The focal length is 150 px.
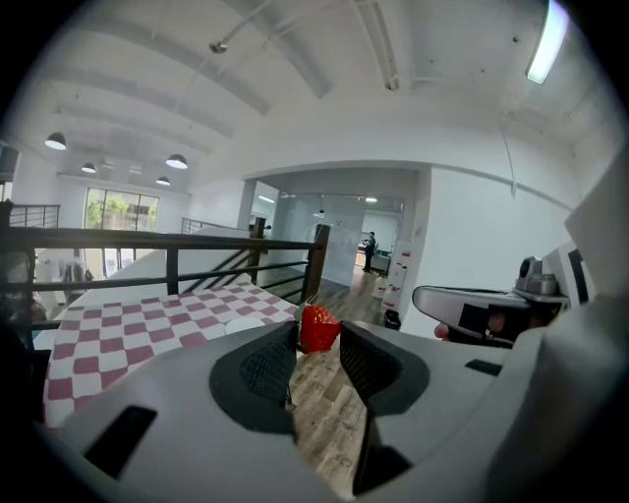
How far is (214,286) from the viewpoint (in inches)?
78.66

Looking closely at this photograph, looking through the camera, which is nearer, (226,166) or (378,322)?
(378,322)

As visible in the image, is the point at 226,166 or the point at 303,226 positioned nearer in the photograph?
the point at 226,166

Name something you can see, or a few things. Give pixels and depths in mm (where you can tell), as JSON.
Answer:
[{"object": "strawberry", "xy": [317, 328]}, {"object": "plate", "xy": [245, 323], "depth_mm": 506}]

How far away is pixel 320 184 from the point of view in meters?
3.756

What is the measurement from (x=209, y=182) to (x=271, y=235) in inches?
97.03

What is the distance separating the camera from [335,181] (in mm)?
3535

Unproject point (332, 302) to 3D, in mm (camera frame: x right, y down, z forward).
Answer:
(287, 946, 2572)

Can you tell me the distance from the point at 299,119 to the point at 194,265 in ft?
9.425

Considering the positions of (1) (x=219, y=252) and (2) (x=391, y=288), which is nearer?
(1) (x=219, y=252)

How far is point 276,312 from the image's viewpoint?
646 millimetres

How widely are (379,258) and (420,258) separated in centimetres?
426.2

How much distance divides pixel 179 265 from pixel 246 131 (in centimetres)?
329.5

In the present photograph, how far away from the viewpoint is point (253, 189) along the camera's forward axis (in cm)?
335.2

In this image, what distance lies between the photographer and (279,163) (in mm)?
2238

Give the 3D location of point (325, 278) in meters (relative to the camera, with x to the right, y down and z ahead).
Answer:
(0.251, 0.798, 4.035)

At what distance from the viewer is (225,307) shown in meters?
0.587

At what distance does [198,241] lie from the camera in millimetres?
661
